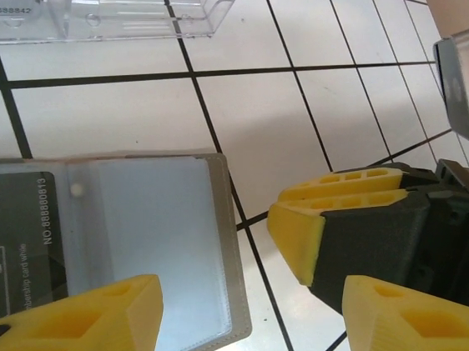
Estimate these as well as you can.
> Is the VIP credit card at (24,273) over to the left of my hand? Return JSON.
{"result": true}
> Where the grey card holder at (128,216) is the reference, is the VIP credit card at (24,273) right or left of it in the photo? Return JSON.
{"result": "left"}
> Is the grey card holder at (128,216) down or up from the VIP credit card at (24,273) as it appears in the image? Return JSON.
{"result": "up"}
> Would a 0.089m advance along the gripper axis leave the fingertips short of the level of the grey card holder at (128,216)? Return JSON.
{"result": false}
